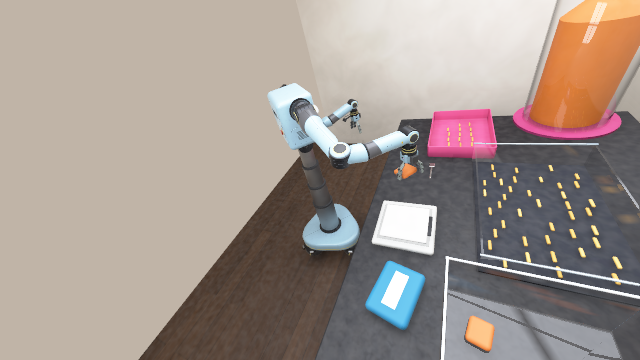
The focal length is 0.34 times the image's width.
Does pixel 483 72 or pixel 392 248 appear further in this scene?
pixel 483 72

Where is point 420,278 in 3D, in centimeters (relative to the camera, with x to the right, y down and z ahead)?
(43.5, 42.7, 100.9)

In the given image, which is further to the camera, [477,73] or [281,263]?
[477,73]

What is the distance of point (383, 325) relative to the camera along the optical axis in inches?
37.25

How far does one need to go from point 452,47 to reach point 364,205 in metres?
1.794

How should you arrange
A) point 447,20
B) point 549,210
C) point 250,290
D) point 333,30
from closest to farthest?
point 549,210, point 250,290, point 447,20, point 333,30

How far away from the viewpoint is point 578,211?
43.35 inches

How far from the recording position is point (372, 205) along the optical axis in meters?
1.463

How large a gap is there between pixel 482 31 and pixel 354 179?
1.870 m

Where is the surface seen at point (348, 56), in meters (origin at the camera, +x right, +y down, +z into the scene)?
(0.335, -1.454, 2.742)

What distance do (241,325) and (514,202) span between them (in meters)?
2.027

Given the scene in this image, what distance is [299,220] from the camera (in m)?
2.559

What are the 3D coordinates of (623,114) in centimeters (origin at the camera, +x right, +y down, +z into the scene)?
(199.8, -43.1, 153.3)

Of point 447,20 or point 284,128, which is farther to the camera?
point 447,20

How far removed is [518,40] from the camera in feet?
6.805

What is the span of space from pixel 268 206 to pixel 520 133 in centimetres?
247.9

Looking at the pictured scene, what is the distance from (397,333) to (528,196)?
999 mm

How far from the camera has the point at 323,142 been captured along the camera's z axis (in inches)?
40.57

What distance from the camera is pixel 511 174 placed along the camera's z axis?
1.370m

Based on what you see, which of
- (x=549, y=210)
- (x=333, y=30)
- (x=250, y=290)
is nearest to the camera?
(x=549, y=210)

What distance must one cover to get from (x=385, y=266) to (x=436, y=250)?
0.271 m

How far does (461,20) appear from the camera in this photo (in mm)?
2140

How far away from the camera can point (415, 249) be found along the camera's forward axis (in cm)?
113.8
